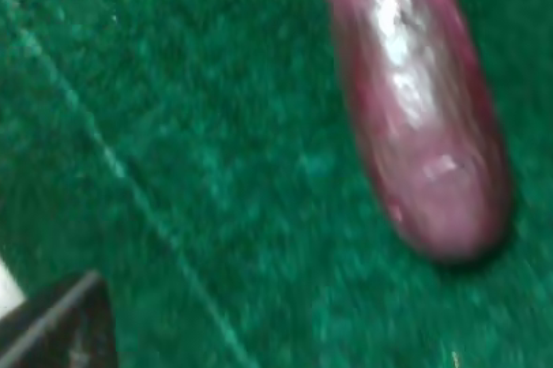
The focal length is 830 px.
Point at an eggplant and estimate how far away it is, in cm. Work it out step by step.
Location: (428, 132)
Opposite edges: (333, 41), (457, 4)
Span in the image = sqrt((457 - 333)^2 + (41 - 4)^2) = 129 px
True span ≈ 3.7 cm
Depth = focal length * true span / span in the image = 830 * 3.7 / 129 = 23.8 cm
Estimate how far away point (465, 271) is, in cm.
27.3
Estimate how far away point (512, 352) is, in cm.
27.3
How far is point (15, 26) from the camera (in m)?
0.290
